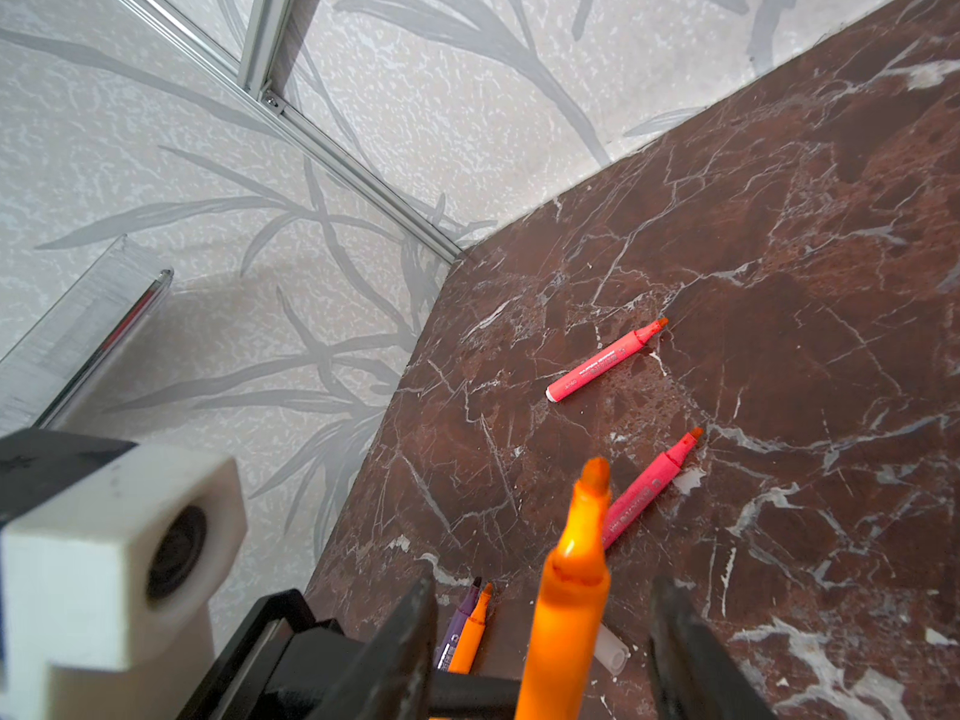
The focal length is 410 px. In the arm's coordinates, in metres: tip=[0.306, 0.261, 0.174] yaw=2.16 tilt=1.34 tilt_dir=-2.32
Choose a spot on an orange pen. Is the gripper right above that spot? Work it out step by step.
Orange pen: pixel (577, 579)
Where the gripper would land: (792, 681)
Gap right in the picture ≈ 0.015 m, after correcting for the viewing angle (in raw pixels, the point is left of the landing spot)
Gap up in the picture ≈ -0.001 m
Picture right, in the arm's axes = (cos(yaw), sin(yaw)) = (cos(2.16), sin(2.16)) = (-0.556, 0.831)
Picture up, in the arm's axes = (-sin(yaw), cos(yaw)) = (-0.831, -0.556)
Move = gap right * picture right + gap up * picture up = 0.015 * (-0.556, 0.831) + (-0.001) * (-0.831, -0.556) = (-0.008, 0.013) m
Goal = tip + move = (0.306, 0.261) + (-0.008, 0.013) = (0.298, 0.274) m
Length of the move = sqrt((-0.008)^2 + 0.013^2) = 0.015 m
Lined up (within 0.02 m)? 0.015 < 0.02, so yes
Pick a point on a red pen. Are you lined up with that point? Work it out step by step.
Red pen: pixel (634, 340)
Where the gripper would land: (792, 681)
Gap right in the picture ≈ -0.026 m
Gap up in the picture ≈ 0.210 m
Picture right, in the arm's axes = (cos(yaw), sin(yaw)) = (cos(2.16), sin(2.16)) = (-0.556, 0.831)
Picture up, in the arm's axes = (-sin(yaw), cos(yaw)) = (-0.831, -0.556)
Move = gap right * picture right + gap up * picture up = -0.026 * (-0.556, 0.831) + 0.210 * (-0.831, -0.556) = (-0.160, -0.138) m
Goal = tip + move = (0.306, 0.261) + (-0.160, -0.138) = (0.146, 0.123) m
Length of the move = sqrt((-0.160)^2 + (-0.138)^2) = 0.211 m
Lined up (within 0.02 m)? 0.211 >= 0.02, so no
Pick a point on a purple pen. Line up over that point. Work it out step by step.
Purple pen: pixel (460, 617)
Where the gripper would land: (792, 681)
Gap right in the picture ≈ -0.220 m
Gap up in the picture ≈ 0.059 m
Picture right, in the arm's axes = (cos(yaw), sin(yaw)) = (cos(2.16), sin(2.16)) = (-0.556, 0.831)
Picture up, in the arm's axes = (-sin(yaw), cos(yaw)) = (-0.831, -0.556)
Move = gap right * picture right + gap up * picture up = -0.220 * (-0.556, 0.831) + 0.059 * (-0.831, -0.556) = (0.073, -0.216) m
Goal = tip + move = (0.306, 0.261) + (0.073, -0.216) = (0.379, 0.045) m
Length of the move = sqrt(0.073^2 + (-0.216)^2) = 0.228 m
Already lined up (within 0.02 m)? 0.228 >= 0.02, so no
